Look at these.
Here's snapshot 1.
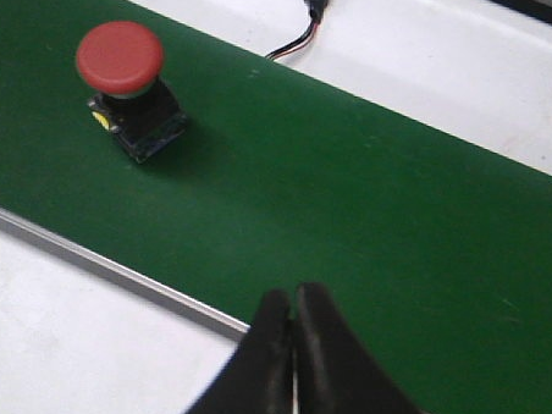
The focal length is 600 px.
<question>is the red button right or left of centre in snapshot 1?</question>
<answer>left</answer>
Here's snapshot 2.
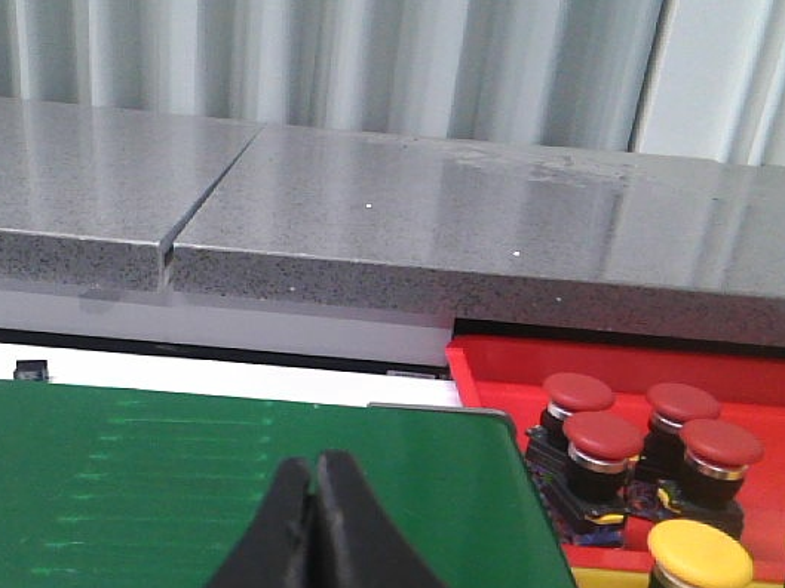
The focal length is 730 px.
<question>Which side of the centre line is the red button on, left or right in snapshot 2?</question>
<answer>right</answer>
